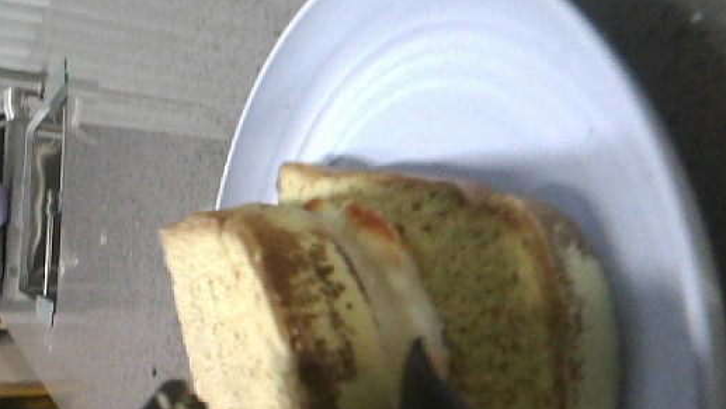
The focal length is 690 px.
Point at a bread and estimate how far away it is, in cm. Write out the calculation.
Pixel: (511, 276)
Opposite edges: (445, 332), (565, 220)
Span in pixels = sqrt((565 - 445)^2 + (332 - 220)^2) = 164 px
Actual span: about 3.6 cm
Distance = focal length * actual span / span in pixels = 690 * 3.6 / 164 = 15.1 cm
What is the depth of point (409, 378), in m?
0.11
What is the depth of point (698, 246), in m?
0.11
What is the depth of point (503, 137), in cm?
18.1
